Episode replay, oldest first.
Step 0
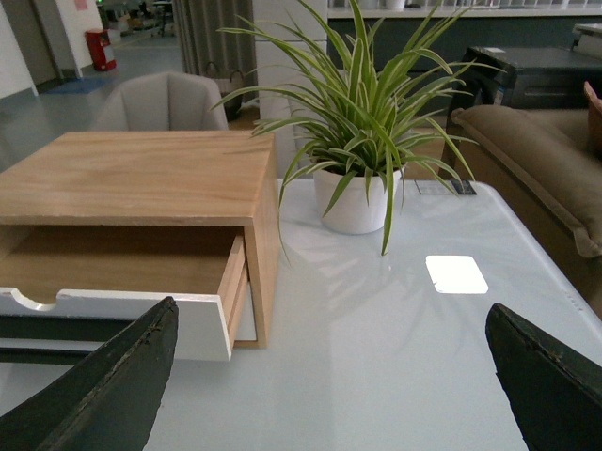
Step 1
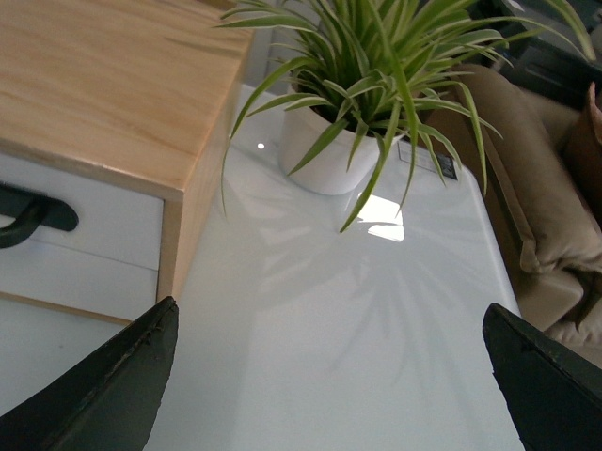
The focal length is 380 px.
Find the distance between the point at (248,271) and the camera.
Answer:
18.0 in
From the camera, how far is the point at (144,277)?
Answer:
11.1 in
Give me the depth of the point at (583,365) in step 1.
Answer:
2.9 in
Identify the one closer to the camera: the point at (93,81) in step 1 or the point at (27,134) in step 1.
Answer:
The point at (27,134) in step 1
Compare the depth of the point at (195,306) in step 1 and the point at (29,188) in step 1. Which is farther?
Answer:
The point at (195,306) in step 1
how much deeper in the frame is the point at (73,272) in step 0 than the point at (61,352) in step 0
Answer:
4.8 in
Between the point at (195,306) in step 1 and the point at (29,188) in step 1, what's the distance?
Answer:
8.6 in
